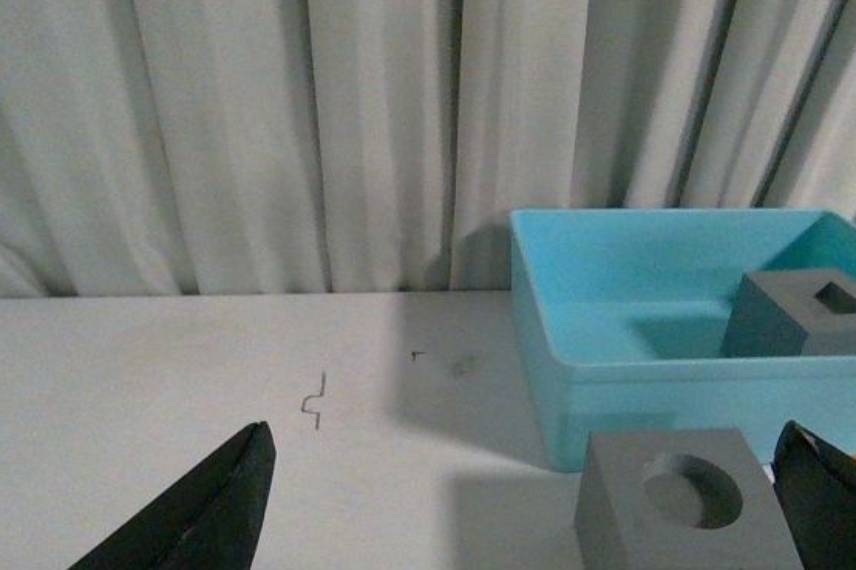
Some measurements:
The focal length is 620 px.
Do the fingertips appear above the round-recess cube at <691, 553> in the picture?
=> yes
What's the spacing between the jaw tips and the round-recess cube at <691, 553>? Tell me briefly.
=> approx 22.6 centimetres
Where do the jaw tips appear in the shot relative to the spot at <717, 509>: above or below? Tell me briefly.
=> In the shot, the jaw tips are above the spot at <717, 509>.
